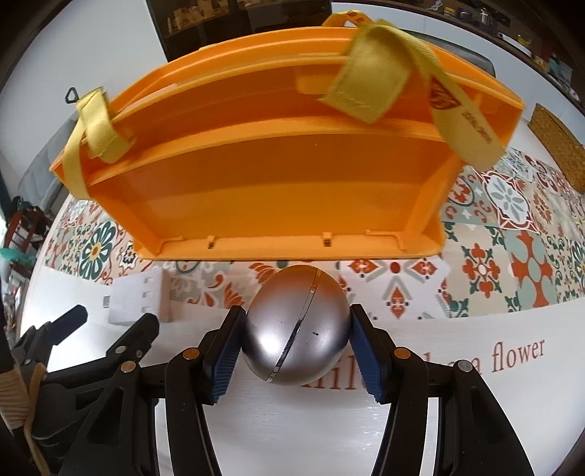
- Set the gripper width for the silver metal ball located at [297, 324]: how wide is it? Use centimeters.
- approx. 4.9 cm
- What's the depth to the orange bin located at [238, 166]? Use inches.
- approx. 4.4 in
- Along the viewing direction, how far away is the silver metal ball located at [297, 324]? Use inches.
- approx. 3.8 in
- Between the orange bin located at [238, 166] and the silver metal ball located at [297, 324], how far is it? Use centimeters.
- approx. 8.5 cm
